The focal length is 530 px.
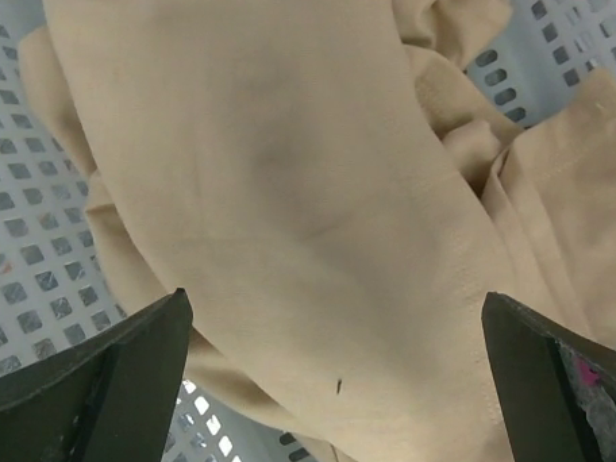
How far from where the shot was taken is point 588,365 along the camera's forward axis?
0.087 m

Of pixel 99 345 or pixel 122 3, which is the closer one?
pixel 99 345

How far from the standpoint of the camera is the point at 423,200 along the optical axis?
17.8cm

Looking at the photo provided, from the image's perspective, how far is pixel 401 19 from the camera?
0.193 metres

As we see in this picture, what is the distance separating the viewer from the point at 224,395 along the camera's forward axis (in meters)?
0.199

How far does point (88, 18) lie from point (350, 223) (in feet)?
0.321

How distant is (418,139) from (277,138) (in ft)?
0.180

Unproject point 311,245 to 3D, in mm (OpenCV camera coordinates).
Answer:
(1, 4, 161)

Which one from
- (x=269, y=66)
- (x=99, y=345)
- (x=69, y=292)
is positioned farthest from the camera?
(x=69, y=292)

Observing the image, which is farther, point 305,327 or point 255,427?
point 255,427

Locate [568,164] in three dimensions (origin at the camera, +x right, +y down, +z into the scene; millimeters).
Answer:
(109, -28, 214)

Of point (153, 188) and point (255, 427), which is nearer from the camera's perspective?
point (153, 188)

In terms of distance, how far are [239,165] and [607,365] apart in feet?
0.354

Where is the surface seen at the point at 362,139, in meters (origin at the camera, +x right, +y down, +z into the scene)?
(0.017, -0.028, 0.164)

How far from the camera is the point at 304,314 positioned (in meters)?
0.167

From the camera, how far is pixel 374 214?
0.163 metres

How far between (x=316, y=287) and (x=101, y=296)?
0.292 feet

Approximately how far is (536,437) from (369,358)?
68mm

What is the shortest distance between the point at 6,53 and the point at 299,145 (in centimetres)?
13.6

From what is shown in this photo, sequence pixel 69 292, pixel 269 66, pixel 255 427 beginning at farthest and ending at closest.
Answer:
pixel 255 427
pixel 69 292
pixel 269 66

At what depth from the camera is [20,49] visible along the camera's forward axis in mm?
201

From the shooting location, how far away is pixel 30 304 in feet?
0.570

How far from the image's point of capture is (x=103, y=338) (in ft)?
0.363
